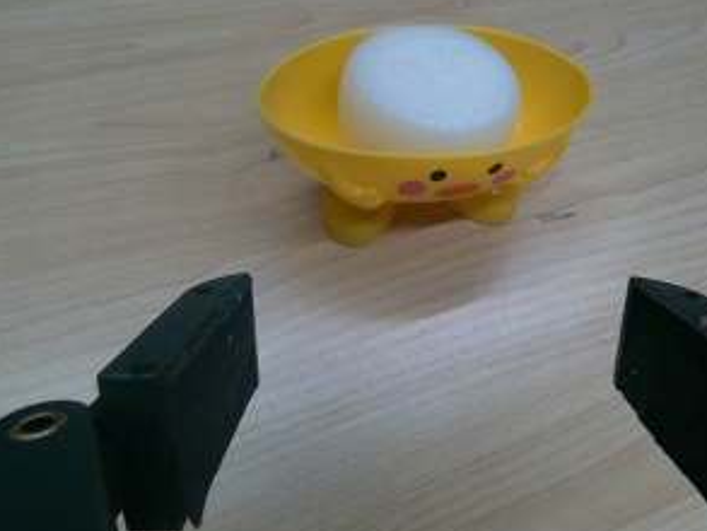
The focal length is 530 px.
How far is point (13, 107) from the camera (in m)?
0.239
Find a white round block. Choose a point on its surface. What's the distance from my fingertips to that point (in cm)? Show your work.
Where the fingertips would meet: pixel (430, 312), depth ≈ 11.4 cm
White round block: pixel (430, 88), depth ≈ 17.7 cm
Ahead = object depth - fingertip depth = 17.7 - 11.4 = 6.3 cm
Right of the fingertips ≈ 0.5 cm
Down from the fingertips ≈ -7.2 cm
Distance = √(ahead² + right² + down²) = √(6.3² + 0.5² + (-7.2)²) = 9.6 cm
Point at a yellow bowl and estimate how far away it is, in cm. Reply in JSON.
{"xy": [372, 179], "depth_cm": 17.7}
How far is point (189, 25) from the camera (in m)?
0.288
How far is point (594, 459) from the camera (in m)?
0.179
